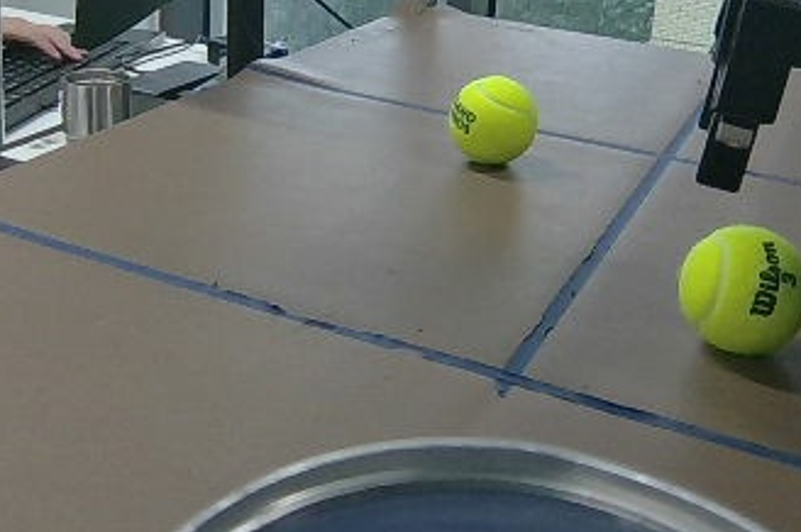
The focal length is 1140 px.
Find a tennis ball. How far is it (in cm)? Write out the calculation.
Position in the image: (743, 286)
Endpoints: (744, 225), (744, 352)
Size in the image = 352 - 225 = 127 px
True size: about 6.6 cm
Depth = focal length * true size / size in the image = 1140 * 6.6 / 127 = 59.2 cm
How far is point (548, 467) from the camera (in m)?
0.500
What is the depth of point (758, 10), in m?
0.498
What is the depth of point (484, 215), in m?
0.780
